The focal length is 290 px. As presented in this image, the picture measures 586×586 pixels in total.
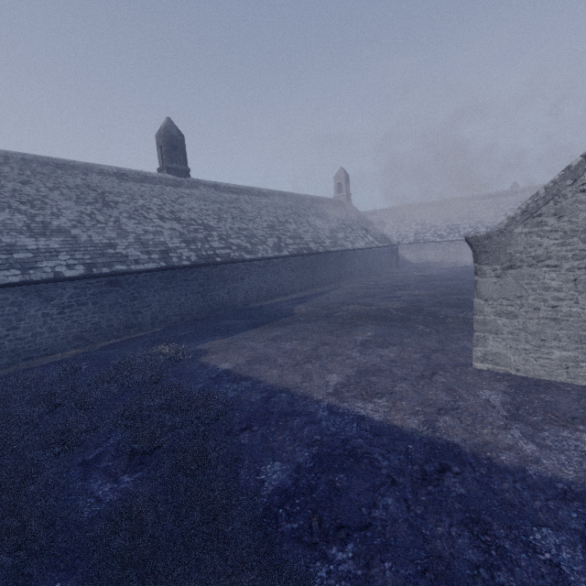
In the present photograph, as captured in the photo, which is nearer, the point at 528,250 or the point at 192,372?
the point at 528,250

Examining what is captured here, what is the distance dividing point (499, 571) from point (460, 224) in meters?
44.5

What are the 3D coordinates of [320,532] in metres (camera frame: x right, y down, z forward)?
(0.32, 2.80, 3.43)

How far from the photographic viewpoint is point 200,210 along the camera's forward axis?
771 inches

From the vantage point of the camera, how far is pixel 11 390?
6918 mm

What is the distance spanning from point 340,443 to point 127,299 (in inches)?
459

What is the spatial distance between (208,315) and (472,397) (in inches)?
519

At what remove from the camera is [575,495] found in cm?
365

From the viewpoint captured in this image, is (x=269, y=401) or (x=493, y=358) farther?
(x=493, y=358)

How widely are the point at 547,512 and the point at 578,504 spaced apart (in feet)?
1.43

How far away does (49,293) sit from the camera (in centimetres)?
1093

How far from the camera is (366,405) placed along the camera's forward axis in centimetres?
605

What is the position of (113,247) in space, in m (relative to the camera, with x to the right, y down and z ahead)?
(-8.15, -2.06, 13.34)

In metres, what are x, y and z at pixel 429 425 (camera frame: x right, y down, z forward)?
(2.45, 2.37, 5.25)

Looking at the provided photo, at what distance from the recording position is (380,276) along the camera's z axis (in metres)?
28.2

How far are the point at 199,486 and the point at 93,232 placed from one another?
44.5ft

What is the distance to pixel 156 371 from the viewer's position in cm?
792

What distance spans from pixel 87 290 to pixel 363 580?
13.0 meters

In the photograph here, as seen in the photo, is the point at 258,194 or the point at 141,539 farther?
the point at 258,194

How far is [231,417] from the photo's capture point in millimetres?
5641

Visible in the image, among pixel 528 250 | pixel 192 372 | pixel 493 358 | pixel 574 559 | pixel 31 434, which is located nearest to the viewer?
pixel 574 559

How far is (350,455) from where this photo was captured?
4.64 metres

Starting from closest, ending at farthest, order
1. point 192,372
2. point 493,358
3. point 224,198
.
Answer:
point 493,358 → point 192,372 → point 224,198
